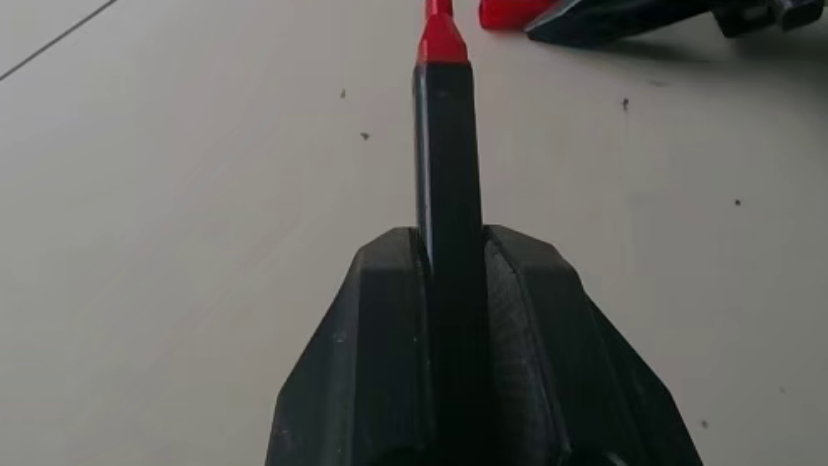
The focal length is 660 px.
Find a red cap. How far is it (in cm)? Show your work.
Position in the image: (505, 14)
Endpoints: (479, 12), (540, 14)
Size in pixels = sqrt((540 - 479)^2 + (14 - 12)^2) = 61 px
Physical size ≈ 2.2 cm
Depth = focal length * physical size / size in pixels = 660 * 2.2 / 61 = 23.8 cm
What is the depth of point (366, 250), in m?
0.09
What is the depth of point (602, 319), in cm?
7.1
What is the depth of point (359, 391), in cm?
6.3
